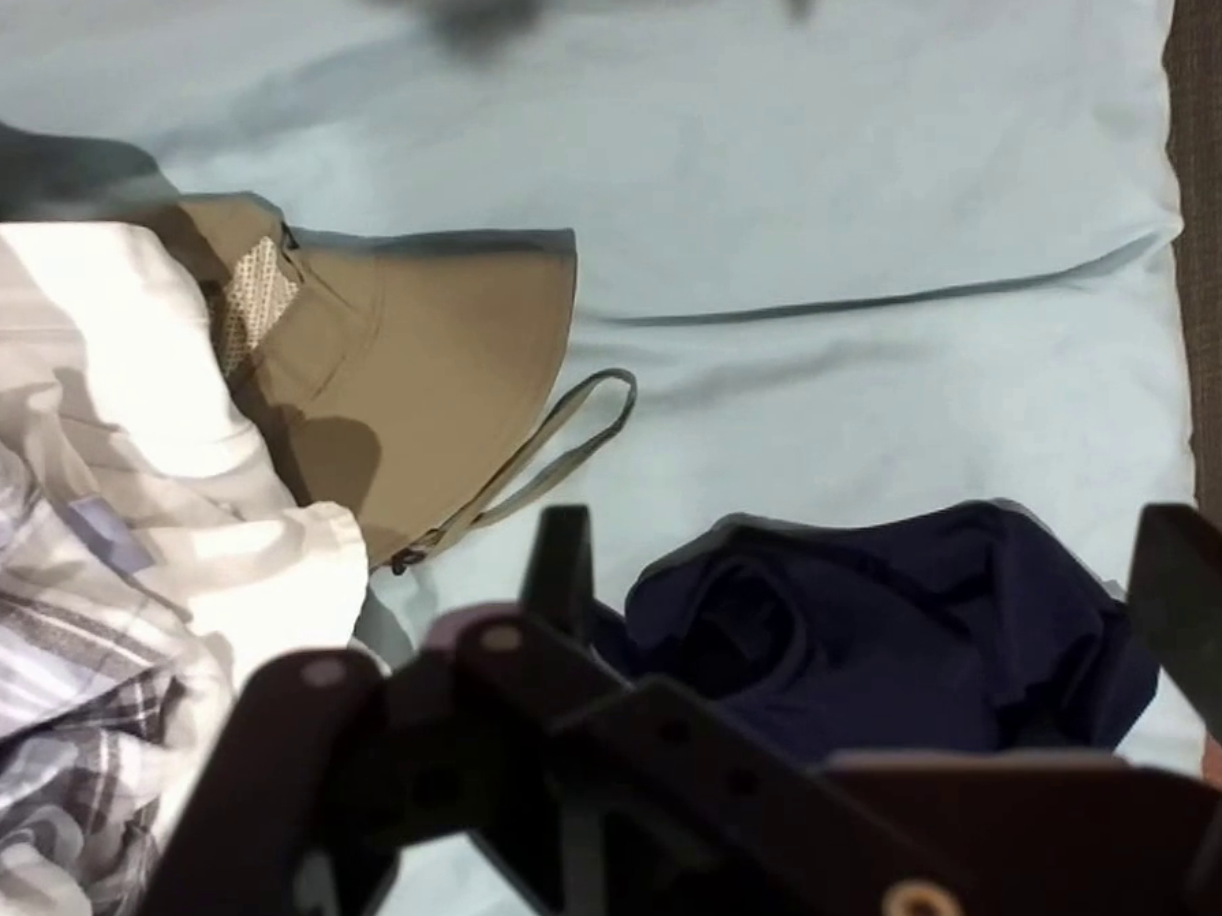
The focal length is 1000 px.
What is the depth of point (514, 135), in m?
0.416
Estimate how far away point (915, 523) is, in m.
0.507
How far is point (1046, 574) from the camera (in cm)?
50.8
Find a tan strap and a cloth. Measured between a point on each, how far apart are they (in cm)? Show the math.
Tan strap: at (484, 512), depth ≈ 47.3 cm
Cloth: at (914, 635), depth ≈ 47.5 cm
Difference in the image plane ≈ 21.2 cm
Depth difference = 47.5 − 47.3 = 0.2 cm
Total distance = √(difference in the image plane² + depth difference²) = √(21.2² + 0.2²) = 21.2 cm
